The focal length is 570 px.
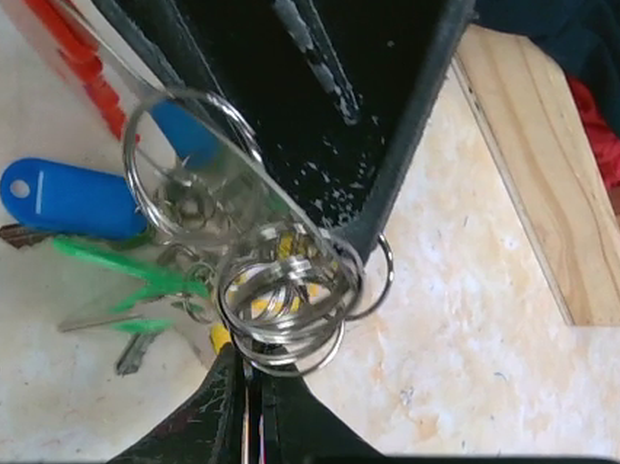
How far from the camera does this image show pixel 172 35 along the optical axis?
9.4 centimetres

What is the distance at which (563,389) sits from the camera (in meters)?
0.427

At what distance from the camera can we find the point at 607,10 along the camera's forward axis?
33.5cm

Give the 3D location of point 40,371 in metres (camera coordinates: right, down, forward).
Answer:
(-0.085, 0.044, 0.172)

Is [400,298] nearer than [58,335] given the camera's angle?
No

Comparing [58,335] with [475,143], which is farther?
[475,143]

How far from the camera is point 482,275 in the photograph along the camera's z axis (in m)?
0.363

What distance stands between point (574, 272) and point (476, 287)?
9.7 cm

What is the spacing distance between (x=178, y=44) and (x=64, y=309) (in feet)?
0.385

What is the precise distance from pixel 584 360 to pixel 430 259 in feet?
0.717

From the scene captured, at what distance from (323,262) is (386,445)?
0.200m

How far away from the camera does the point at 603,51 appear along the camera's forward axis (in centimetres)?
34.7

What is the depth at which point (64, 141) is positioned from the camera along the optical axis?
18.8cm

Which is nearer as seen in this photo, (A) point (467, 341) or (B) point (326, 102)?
(B) point (326, 102)

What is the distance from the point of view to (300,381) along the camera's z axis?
111 mm

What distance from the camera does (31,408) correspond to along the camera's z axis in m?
0.169

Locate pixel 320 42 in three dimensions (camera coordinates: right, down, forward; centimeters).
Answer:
(0.1, -2.8, 8.9)
